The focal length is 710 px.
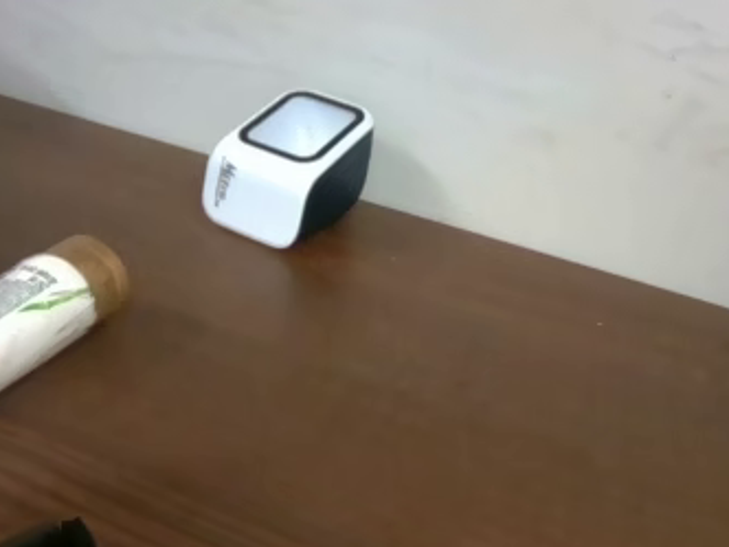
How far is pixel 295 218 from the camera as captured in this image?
52.8 centimetres

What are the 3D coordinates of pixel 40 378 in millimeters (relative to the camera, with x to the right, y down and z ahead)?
(-164, 54, 378)

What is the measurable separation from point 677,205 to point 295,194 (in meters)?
0.303

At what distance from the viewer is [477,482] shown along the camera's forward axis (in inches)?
13.77

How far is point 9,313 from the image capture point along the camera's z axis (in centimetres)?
35.3

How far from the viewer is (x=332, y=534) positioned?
309mm

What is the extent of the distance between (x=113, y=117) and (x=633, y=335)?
52.8 cm

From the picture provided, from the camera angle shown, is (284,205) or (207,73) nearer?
(284,205)

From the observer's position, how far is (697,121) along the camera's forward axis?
52.6cm

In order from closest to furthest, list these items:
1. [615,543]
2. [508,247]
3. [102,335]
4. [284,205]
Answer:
[615,543] < [102,335] < [284,205] < [508,247]

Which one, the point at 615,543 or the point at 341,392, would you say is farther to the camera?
the point at 341,392

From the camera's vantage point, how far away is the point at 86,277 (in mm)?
391

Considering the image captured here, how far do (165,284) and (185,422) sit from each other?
0.139 m

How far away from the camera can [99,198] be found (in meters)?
0.576

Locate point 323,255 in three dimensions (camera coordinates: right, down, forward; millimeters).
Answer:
(-29, -13, 549)

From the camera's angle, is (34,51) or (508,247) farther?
(34,51)

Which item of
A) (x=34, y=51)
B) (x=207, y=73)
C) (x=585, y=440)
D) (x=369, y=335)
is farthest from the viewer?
(x=34, y=51)

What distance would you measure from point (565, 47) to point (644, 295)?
0.207m

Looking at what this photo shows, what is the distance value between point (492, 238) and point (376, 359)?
23.0 cm

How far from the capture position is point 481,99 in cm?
58.2

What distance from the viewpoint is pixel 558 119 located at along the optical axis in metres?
0.565

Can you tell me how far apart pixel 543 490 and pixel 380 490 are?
8.4cm

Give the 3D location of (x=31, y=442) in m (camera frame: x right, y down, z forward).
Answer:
(-0.151, 0.078, 0.337)
